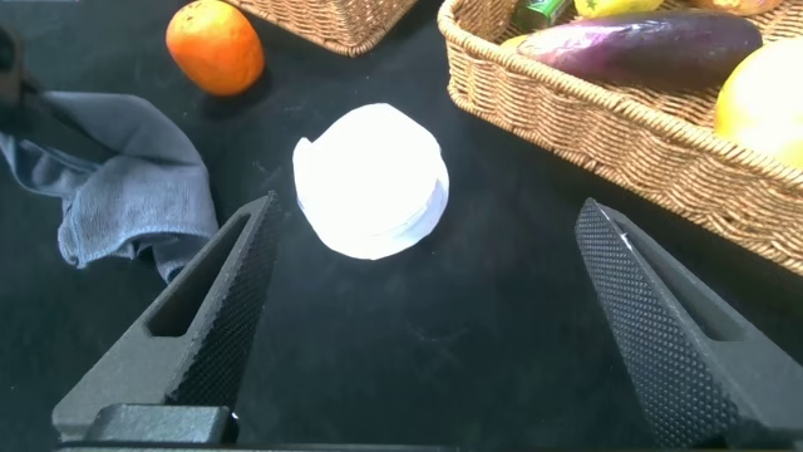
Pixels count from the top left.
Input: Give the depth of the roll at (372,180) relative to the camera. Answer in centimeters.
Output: 26.6 cm
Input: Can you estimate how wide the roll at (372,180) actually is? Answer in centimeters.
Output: 9.9 cm
